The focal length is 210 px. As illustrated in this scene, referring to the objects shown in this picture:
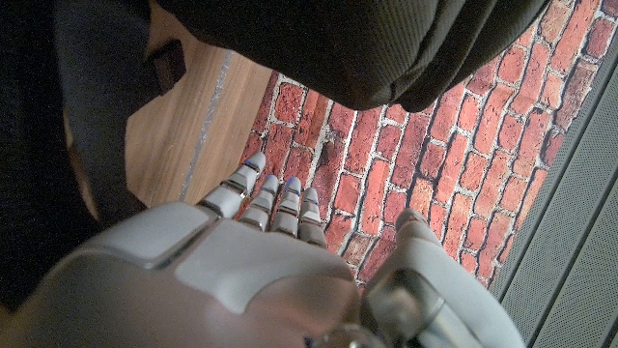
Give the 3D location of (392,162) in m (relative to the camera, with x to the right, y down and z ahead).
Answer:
(0.214, -0.046, 0.577)

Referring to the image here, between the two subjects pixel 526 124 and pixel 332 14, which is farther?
pixel 526 124

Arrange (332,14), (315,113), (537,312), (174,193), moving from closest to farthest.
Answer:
1. (332,14)
2. (174,193)
3. (315,113)
4. (537,312)

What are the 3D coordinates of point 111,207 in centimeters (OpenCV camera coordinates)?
(-8.8, 1.0, 9.4)

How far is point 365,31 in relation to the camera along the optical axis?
0.07 m

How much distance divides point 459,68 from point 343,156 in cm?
42.9

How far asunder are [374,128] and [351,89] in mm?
485

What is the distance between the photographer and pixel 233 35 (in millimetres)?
98

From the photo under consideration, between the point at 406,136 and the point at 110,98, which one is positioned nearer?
the point at 110,98

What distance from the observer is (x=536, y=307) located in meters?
1.13

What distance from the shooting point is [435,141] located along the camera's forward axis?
591 mm

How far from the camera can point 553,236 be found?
1.17 meters

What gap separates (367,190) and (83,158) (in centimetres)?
53.3

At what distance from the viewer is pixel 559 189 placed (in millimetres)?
1201

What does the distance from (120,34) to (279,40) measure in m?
0.06

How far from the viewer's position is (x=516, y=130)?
61.3 centimetres

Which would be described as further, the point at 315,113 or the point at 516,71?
the point at 516,71

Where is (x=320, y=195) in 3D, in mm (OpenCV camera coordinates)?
(18, 33, 536)

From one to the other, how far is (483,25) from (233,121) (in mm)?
345

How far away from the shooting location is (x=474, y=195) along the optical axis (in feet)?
2.04

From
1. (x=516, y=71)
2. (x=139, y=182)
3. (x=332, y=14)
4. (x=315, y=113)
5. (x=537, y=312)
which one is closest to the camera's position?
(x=332, y=14)

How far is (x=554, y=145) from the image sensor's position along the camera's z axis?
0.62 metres
